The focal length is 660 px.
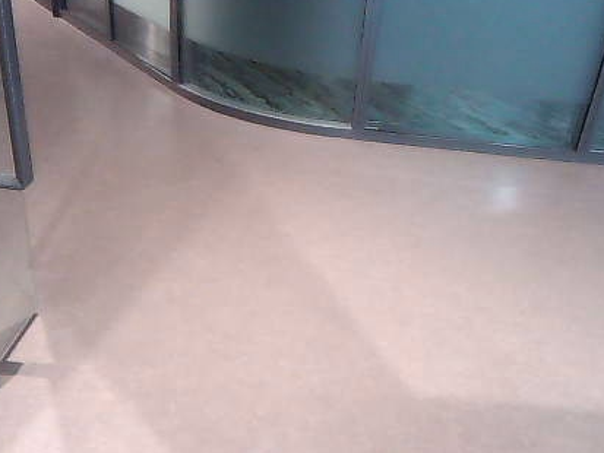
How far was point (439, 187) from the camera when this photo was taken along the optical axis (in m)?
2.25

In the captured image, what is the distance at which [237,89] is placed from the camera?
2.71 m

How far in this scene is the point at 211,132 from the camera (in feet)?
8.26

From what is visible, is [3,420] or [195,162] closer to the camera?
[3,420]

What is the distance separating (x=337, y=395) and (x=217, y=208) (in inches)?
32.67

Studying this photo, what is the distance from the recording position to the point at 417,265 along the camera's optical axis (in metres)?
1.80

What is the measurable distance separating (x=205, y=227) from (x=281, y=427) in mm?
777

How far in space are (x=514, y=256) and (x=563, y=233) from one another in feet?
0.88

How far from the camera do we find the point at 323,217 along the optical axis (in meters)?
1.99

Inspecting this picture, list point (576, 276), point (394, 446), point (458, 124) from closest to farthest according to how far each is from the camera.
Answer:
1. point (394, 446)
2. point (576, 276)
3. point (458, 124)

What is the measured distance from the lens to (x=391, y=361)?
1.43m

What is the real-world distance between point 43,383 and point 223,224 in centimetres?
72.4

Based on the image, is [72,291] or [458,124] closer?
[72,291]

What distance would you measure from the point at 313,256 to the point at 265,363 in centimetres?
45.7

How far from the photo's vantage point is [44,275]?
1.63 m

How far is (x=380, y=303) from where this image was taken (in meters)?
1.62

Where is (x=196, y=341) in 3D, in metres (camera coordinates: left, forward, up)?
(0.227, 1.450, -0.249)

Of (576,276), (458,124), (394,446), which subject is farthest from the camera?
(458,124)

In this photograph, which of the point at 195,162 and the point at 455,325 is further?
the point at 195,162

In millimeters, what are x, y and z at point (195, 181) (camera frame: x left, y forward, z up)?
(338, 2135, 141)

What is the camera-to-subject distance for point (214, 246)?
1801mm

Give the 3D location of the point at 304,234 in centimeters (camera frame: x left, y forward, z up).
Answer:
(-0.9, 189.5, -2.3)

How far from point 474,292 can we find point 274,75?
133.5cm
